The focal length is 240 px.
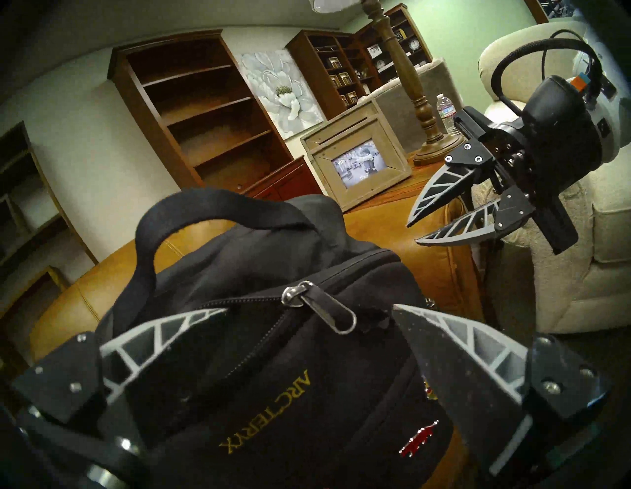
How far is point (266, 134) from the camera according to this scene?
80.25 inches

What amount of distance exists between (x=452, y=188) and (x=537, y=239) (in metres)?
0.46

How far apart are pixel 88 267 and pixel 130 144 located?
886mm

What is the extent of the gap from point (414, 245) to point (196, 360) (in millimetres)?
417

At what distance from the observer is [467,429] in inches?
2.41

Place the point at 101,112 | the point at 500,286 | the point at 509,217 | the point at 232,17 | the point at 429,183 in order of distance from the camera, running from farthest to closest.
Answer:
the point at 232,17 → the point at 101,112 → the point at 500,286 → the point at 429,183 → the point at 509,217

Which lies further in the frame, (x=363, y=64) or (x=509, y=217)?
(x=363, y=64)

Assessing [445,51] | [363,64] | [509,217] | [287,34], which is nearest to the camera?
[509,217]

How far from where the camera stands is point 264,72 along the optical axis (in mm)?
2382

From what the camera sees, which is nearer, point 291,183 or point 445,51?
point 291,183

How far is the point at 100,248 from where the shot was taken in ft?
4.34

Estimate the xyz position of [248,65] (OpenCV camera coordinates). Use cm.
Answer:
(-66.8, -181.7, 224.2)

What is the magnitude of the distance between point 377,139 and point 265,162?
5.343 ft

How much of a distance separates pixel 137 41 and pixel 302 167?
5.920ft

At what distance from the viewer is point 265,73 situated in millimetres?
2389

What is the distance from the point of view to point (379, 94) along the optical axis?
1.64 metres

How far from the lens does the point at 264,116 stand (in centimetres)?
197.4

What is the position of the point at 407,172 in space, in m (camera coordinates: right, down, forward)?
(0.332, -0.248, 0.826)

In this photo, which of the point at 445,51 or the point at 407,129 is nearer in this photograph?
the point at 407,129

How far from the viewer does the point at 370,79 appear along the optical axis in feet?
11.70

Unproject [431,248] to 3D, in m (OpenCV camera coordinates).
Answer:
(0.208, 0.009, 0.414)

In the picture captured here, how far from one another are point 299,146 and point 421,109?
6.710 ft

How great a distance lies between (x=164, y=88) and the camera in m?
1.53
